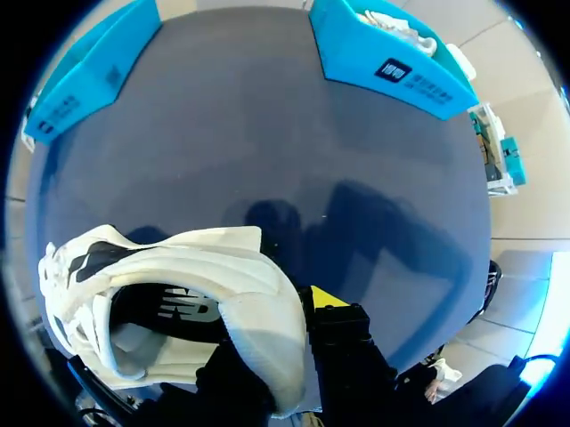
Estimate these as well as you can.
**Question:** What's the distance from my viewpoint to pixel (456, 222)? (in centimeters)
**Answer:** It's roughly 33.4 centimeters from the lens.

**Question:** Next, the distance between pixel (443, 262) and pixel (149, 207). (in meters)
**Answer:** They're about 0.550 meters apart.

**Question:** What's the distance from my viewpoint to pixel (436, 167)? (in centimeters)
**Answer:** 31.9 centimeters, roughly.

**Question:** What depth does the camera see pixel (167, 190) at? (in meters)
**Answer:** 0.203 meters, roughly.

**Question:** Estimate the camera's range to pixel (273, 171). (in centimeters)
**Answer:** That's 23.8 centimeters.

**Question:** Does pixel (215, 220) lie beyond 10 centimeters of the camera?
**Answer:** Yes.

